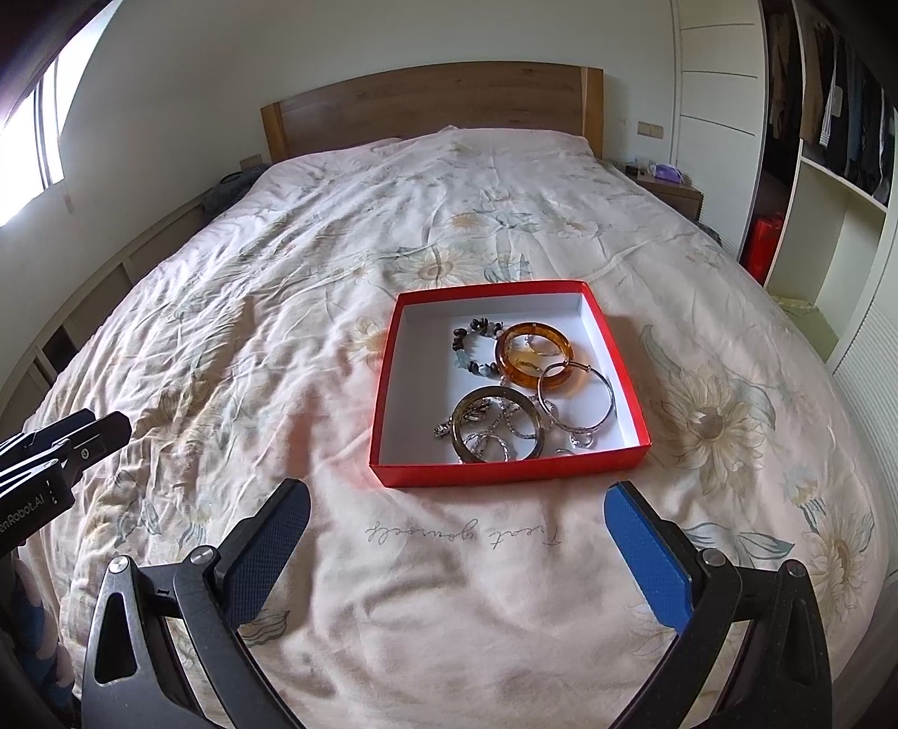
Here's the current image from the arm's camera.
If you measured straight from the box @ (422,381) to the floral cotton bedspread @ (484,606) with a ruler, what would you get? Tell me briefly. approx 8.2in
Set the gripper width for the box @ (422,381): how wide is it? Tell me briefly. Around 8.4in across.
Need to know the nearer one: the floral cotton bedspread or the wooden headboard. Tell me briefly. Should be the floral cotton bedspread.
